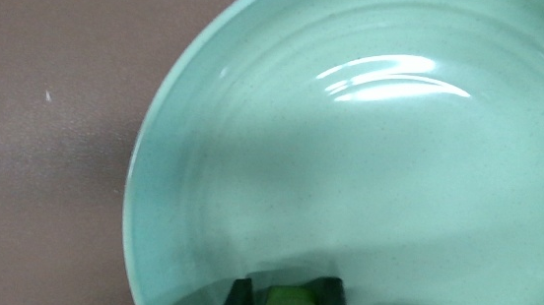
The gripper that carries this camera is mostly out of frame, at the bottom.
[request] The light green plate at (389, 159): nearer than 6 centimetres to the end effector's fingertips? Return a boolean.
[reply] false
